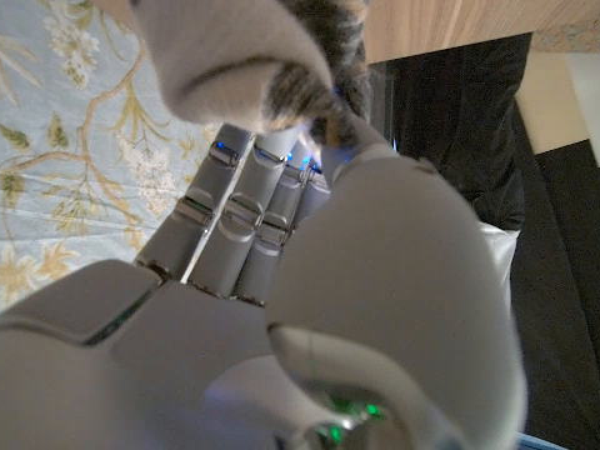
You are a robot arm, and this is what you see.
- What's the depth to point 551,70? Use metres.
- Point 551,70 lies at roughly 1.417 m from the camera.
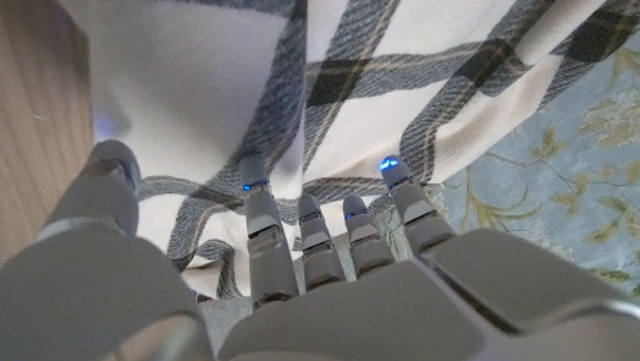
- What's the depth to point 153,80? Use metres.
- Point 153,80 lies at roughly 0.145 m from the camera.
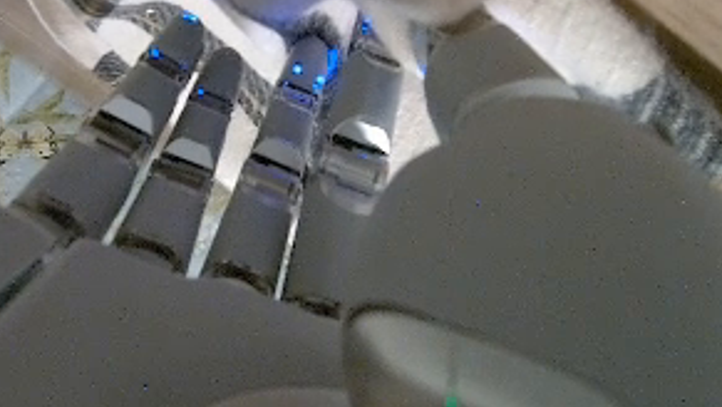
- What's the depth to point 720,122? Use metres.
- Point 720,122 lies at roughly 0.133 m from the camera.
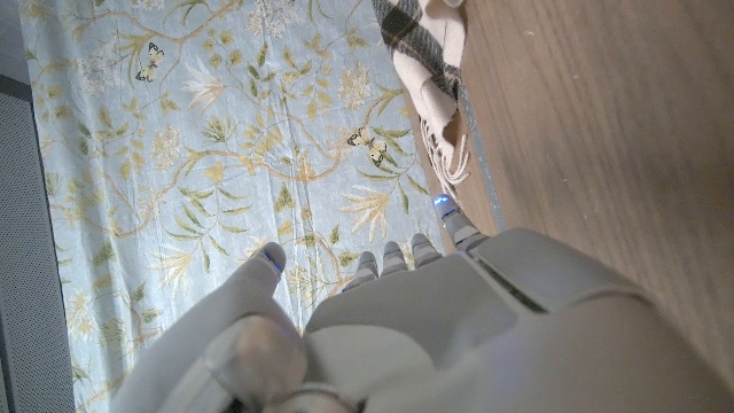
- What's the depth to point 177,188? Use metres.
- Point 177,188 lies at roughly 0.555 m from the camera.
